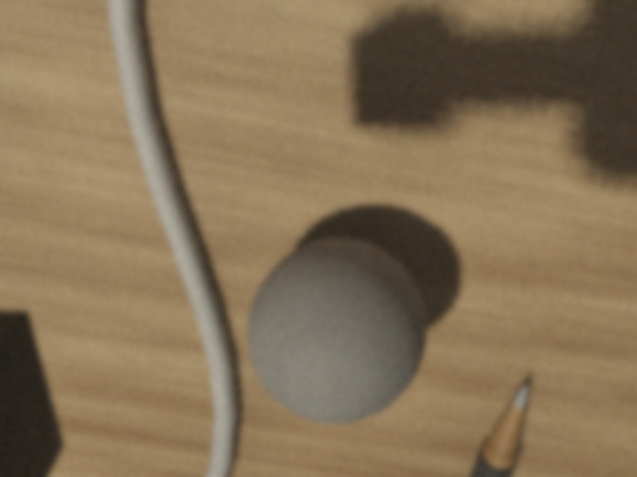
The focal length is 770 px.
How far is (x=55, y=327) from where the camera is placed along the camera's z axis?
210 mm

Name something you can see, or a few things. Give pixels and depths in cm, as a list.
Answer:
- ball (338,329): 15.7 cm

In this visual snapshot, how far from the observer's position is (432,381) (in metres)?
0.21

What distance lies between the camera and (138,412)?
222mm

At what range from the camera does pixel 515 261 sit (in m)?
0.19

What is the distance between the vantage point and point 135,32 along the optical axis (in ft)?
0.54
